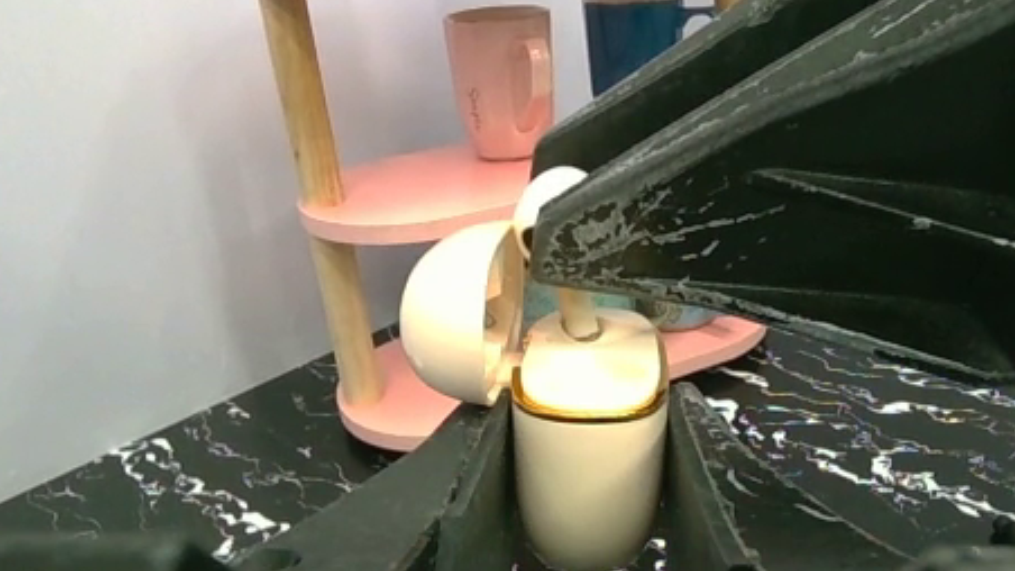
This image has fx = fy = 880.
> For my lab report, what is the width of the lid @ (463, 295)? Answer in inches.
0.7 in
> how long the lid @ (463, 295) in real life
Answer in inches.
1.0 in
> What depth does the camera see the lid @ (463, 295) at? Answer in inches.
4.6 in
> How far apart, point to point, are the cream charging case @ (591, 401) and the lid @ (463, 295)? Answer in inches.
0.9 in
